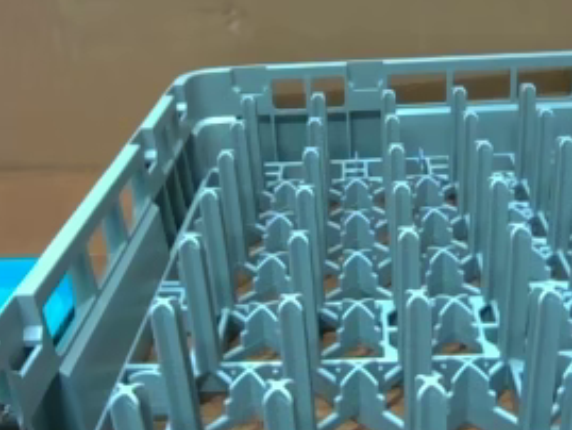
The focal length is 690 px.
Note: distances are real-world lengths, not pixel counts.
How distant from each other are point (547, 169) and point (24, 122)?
465 millimetres

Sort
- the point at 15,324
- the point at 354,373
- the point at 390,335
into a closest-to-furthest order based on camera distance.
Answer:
the point at 15,324 < the point at 354,373 < the point at 390,335

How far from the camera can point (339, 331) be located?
1.265ft

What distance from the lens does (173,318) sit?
297mm

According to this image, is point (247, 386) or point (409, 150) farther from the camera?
point (409, 150)

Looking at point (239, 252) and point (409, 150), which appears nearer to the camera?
point (239, 252)

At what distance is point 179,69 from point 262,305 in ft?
0.964

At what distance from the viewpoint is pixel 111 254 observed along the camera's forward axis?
0.386m

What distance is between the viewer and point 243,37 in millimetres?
588

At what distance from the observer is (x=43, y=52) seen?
62.1 cm

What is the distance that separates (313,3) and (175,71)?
0.447ft

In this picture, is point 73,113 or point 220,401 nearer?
point 220,401

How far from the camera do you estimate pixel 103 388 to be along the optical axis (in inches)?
13.60

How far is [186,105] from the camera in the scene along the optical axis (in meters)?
0.544

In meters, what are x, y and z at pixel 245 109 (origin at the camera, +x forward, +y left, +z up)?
(0.558, 0.031, 0.085)

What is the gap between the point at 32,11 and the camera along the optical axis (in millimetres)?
606

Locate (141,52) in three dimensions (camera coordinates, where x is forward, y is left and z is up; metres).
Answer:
(0.607, 0.124, 0.141)

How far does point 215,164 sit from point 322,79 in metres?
0.111

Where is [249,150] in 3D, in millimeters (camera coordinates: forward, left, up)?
(564, 28, 53)

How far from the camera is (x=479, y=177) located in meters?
0.459

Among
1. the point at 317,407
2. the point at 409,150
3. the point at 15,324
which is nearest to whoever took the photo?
the point at 15,324

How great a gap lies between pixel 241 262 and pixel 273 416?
0.228 meters

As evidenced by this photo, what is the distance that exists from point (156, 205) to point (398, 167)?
19.7 centimetres
